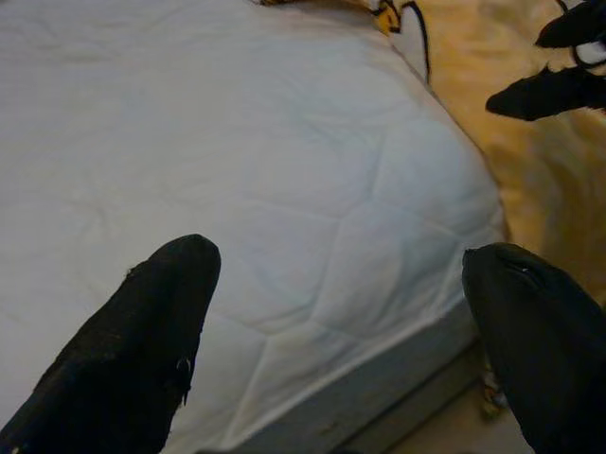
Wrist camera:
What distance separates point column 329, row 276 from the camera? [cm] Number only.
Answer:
31.6
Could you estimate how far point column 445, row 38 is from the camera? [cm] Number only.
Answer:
36.9
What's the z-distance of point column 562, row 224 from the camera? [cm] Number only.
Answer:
37.1
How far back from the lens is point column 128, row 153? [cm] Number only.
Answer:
42.6
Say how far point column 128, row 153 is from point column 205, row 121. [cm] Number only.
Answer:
9.2
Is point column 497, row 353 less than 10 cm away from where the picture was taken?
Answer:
yes
